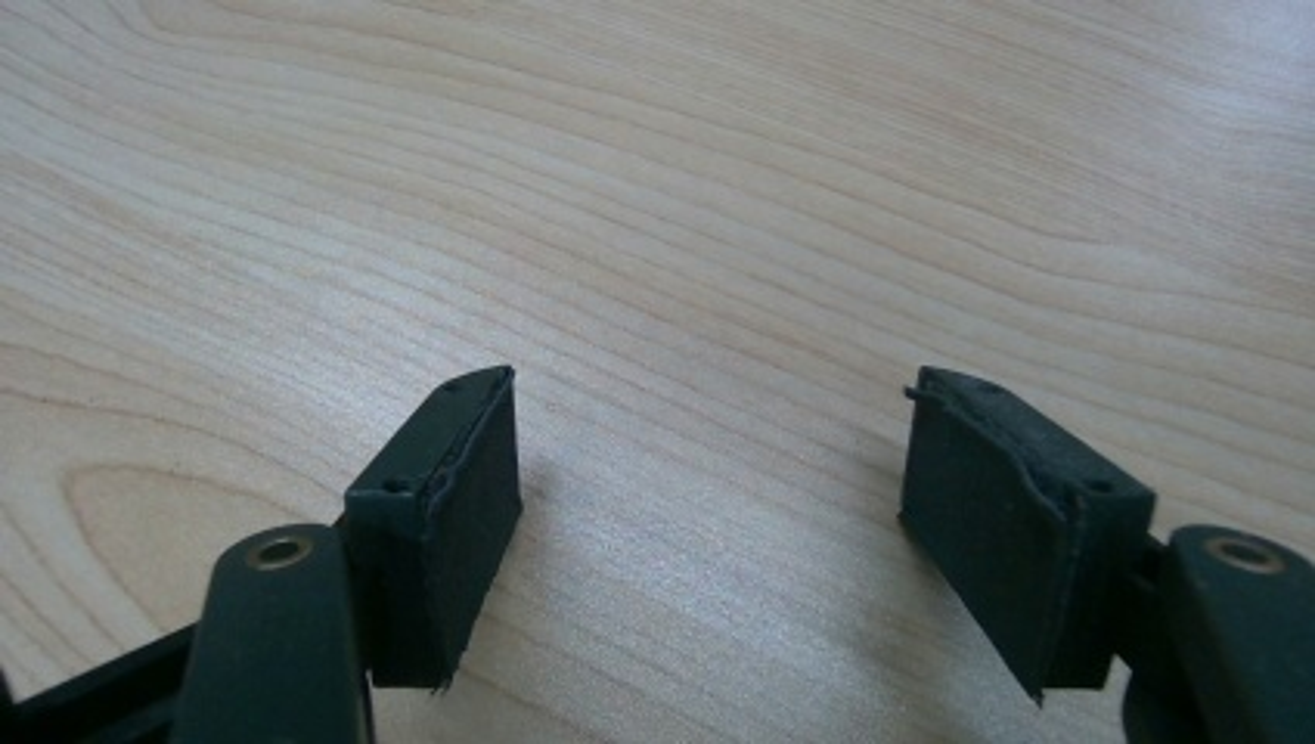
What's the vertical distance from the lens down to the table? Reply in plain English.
It's 10.3 cm up.
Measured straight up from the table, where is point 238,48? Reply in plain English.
Its height is 0.0 cm.
